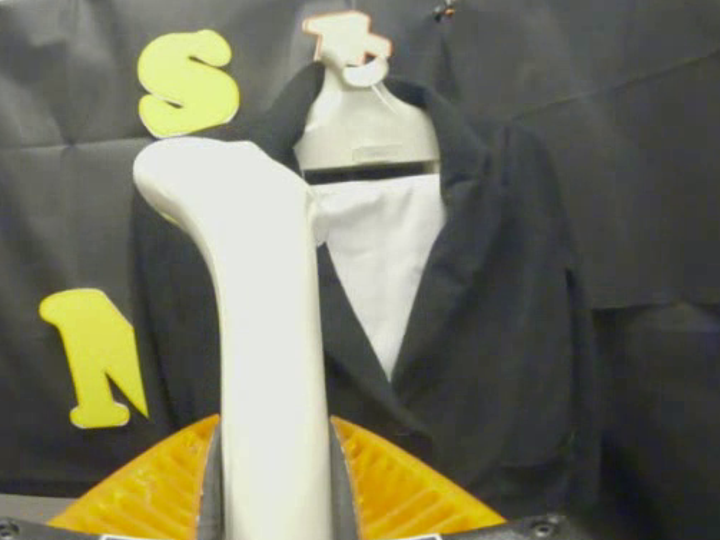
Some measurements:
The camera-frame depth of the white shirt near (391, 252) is 36.8 cm.
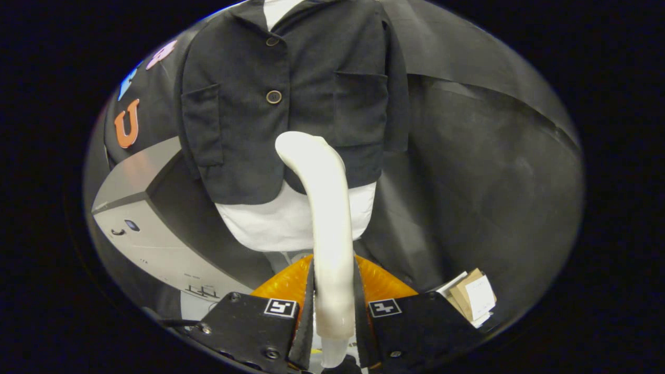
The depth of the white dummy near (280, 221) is 30.7 cm.
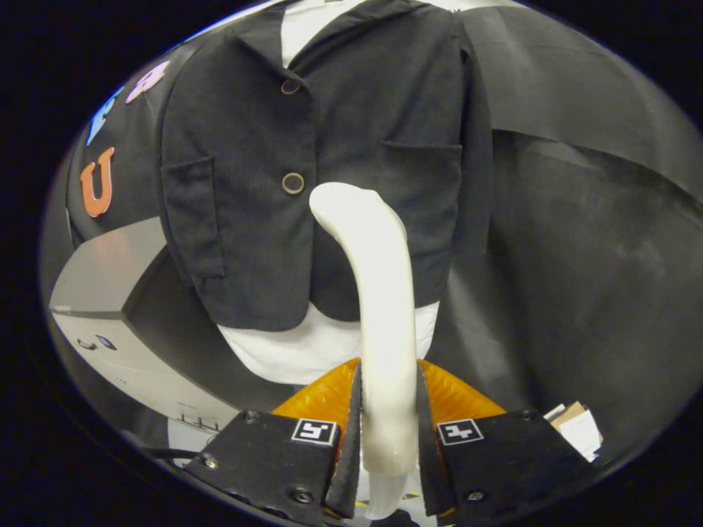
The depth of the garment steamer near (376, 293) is 12.6 cm.
